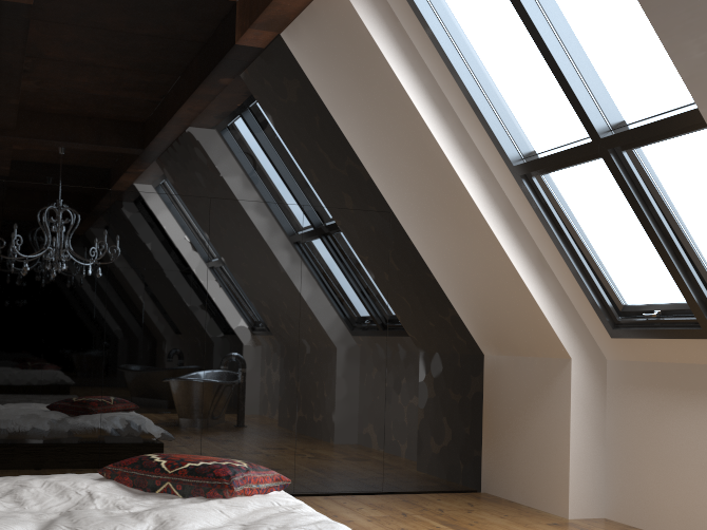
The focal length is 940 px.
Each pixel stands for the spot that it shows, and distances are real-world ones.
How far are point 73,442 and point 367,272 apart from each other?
2.32m

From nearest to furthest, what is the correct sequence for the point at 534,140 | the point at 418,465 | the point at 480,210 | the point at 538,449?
the point at 534,140 → the point at 480,210 → the point at 538,449 → the point at 418,465

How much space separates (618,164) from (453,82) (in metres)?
1.21

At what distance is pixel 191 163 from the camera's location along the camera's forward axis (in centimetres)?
624

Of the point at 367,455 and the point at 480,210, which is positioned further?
the point at 367,455

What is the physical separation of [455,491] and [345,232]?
204 centimetres

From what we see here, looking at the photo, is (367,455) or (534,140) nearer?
(534,140)

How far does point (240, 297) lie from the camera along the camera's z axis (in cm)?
630

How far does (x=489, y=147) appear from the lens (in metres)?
5.69

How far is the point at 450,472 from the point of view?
22.3 ft

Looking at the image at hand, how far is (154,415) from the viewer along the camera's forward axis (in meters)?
6.03

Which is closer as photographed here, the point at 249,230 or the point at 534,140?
the point at 534,140

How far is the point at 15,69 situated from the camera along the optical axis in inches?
231

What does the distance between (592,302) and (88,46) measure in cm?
358

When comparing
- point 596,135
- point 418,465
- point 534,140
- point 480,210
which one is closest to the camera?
point 596,135

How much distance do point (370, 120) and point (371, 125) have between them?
0.11 feet

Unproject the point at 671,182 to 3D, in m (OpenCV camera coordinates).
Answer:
(1.57, -0.41, 4.72)

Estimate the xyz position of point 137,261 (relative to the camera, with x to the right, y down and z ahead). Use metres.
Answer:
(-1.41, -0.02, 6.06)

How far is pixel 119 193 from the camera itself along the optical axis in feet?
19.9

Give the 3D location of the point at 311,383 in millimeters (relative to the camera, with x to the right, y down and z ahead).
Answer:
(-289, 822, 6449)

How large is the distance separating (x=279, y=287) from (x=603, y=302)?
6.98ft

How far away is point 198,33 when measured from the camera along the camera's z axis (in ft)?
20.8

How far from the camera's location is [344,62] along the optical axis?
19.8 feet
